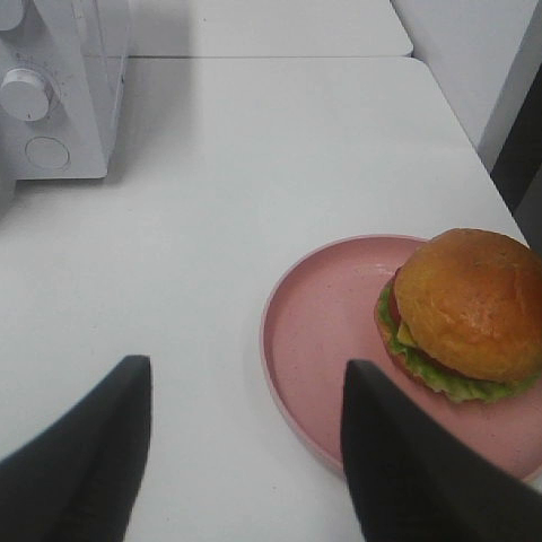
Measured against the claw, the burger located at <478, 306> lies right.
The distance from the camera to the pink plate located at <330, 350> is 15.8 inches.
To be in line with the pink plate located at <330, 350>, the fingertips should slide 2.4 inches right.
